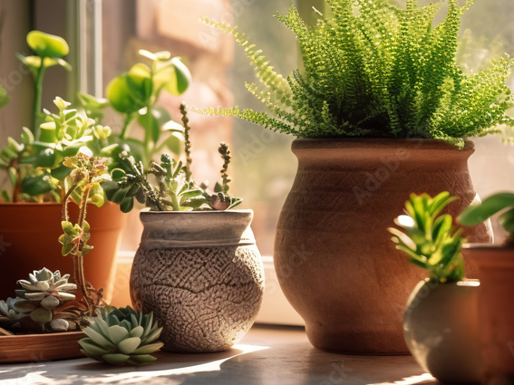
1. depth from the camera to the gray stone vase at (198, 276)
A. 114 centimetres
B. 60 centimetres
A
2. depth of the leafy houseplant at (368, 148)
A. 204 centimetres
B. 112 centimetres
B
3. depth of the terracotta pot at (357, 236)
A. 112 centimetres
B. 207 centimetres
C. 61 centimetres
A
